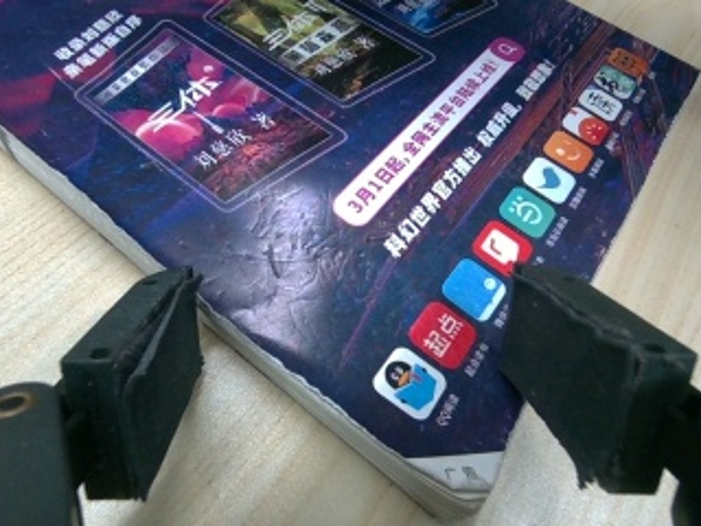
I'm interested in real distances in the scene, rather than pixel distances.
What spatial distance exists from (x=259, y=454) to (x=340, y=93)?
89 millimetres

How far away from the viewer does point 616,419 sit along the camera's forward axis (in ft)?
0.21

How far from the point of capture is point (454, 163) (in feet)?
0.38

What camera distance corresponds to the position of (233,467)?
0.312 feet

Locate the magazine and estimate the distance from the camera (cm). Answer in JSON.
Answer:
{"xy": [312, 198], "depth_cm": 10.3}

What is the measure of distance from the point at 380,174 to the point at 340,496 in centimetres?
7.0

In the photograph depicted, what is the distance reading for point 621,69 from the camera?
6.20 inches

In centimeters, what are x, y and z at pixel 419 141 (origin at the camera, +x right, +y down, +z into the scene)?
(1.7, -3.0, 11.9)

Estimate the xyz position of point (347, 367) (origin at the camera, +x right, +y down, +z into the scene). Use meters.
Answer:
(-0.001, 0.019, 0.087)

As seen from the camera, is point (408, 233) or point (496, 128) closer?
point (408, 233)

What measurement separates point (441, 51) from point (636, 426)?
4.55 inches

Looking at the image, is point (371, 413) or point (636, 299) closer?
point (371, 413)

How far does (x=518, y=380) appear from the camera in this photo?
8.7 centimetres

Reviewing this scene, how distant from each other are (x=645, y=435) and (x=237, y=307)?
66 millimetres

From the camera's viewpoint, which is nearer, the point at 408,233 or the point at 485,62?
the point at 408,233

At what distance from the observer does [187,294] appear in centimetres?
8.0

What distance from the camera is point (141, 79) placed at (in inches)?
4.41

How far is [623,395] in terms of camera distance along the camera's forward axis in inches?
2.51
